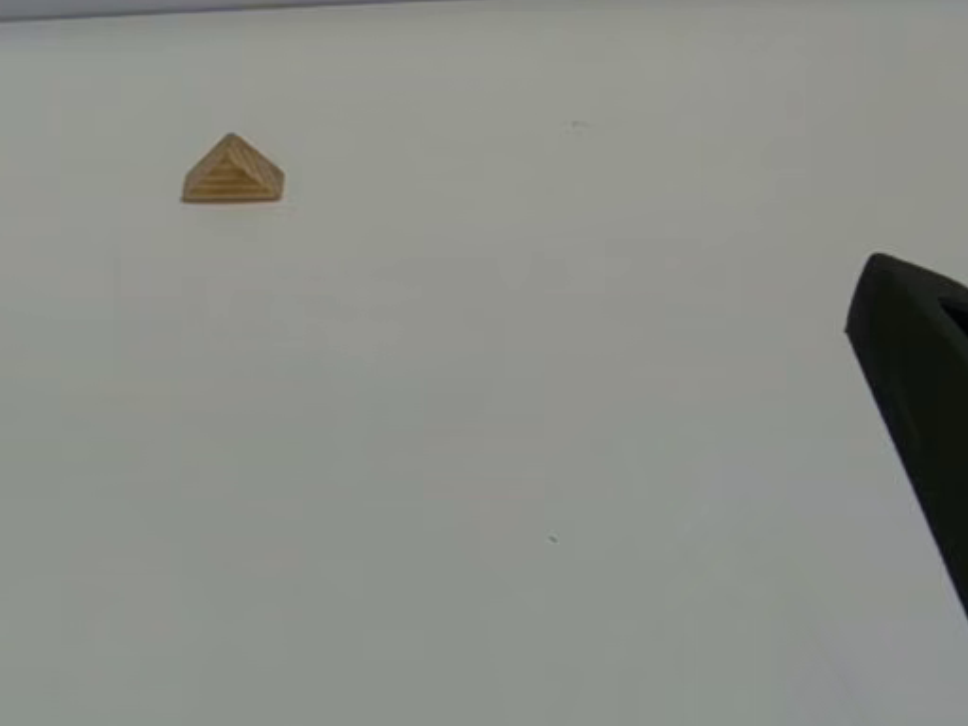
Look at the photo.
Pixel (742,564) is 0 mm above the work surface.
